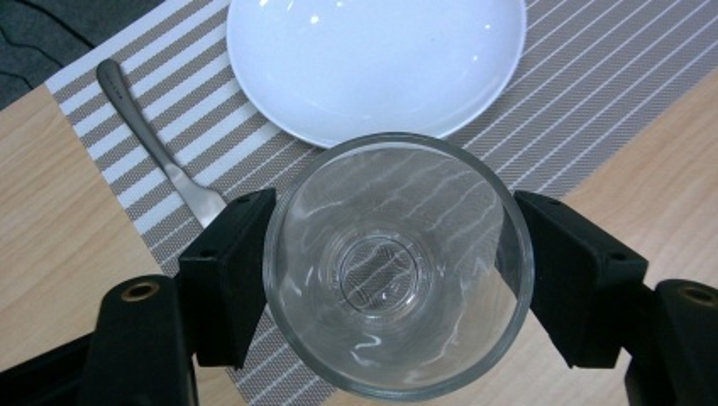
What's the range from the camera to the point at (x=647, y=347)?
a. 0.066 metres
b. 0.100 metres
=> a.
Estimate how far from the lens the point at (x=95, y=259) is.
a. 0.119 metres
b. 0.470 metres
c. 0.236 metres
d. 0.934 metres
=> c.
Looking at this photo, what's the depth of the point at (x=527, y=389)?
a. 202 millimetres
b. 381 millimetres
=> a.
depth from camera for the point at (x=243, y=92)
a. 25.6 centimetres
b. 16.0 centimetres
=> a.
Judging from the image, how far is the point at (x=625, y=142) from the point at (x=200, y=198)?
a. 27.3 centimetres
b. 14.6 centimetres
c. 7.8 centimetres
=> a.
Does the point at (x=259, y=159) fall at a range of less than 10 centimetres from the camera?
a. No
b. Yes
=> a.
